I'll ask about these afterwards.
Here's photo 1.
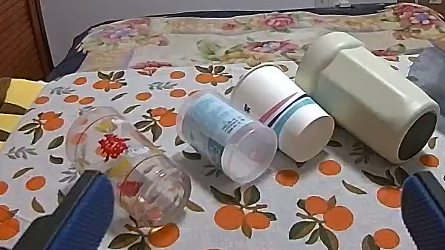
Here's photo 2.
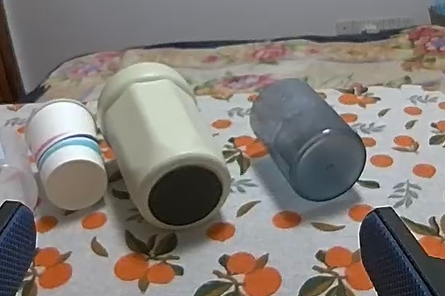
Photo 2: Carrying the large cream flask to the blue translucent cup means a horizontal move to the right in the frame.
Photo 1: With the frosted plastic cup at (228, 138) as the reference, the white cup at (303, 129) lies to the right in the picture.
